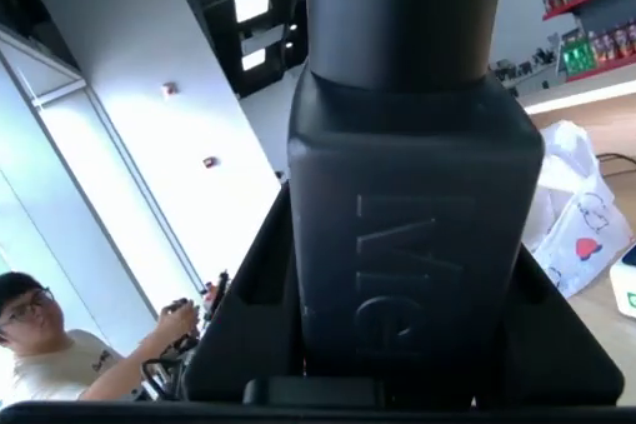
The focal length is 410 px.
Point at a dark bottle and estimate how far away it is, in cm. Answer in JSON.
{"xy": [416, 141], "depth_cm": 5.5}
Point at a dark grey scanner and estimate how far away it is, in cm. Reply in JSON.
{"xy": [394, 315], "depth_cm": 6.9}
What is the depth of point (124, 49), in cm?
313.1
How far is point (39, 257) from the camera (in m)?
2.162
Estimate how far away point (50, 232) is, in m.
2.192
